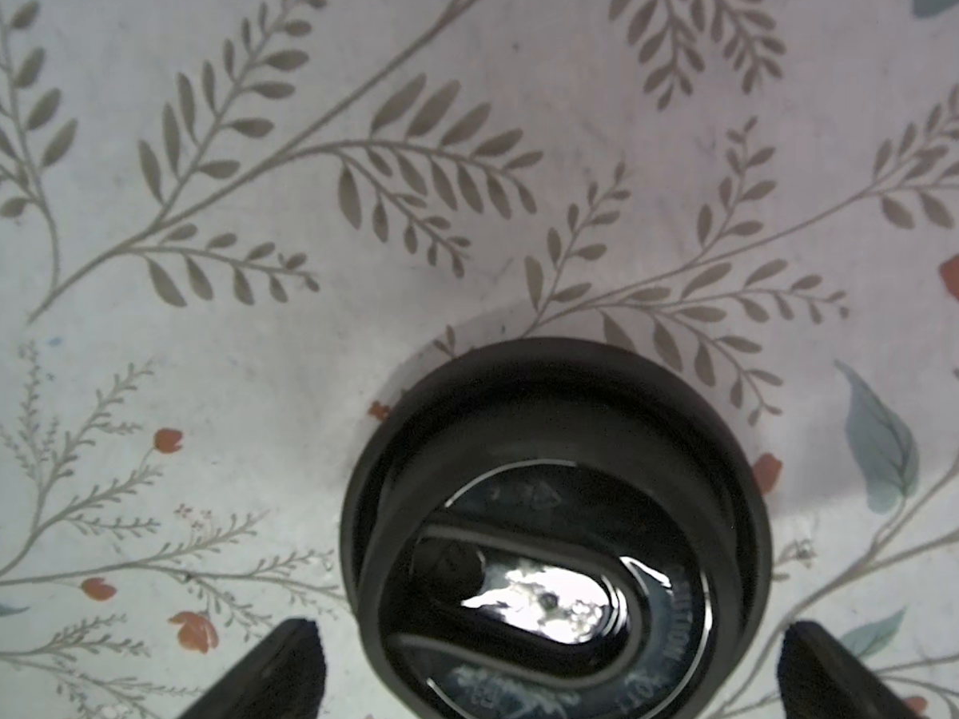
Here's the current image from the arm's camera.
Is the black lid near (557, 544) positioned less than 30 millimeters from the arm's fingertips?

Yes.

